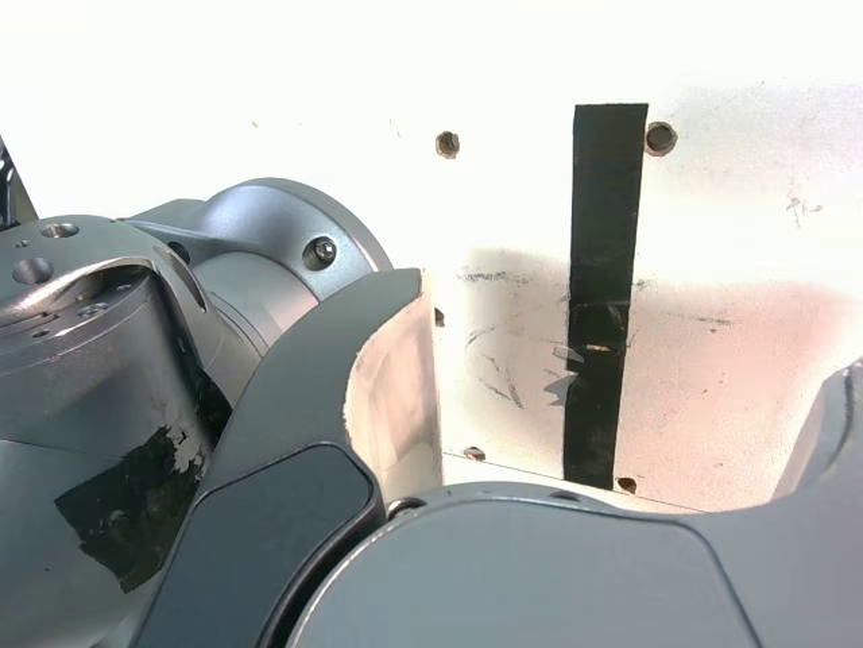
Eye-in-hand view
How much is the width of the strip in centimeters? 2.1 centimeters
What depth would a depth sensor at the camera report for the strip in centimeters? 18.1 centimeters
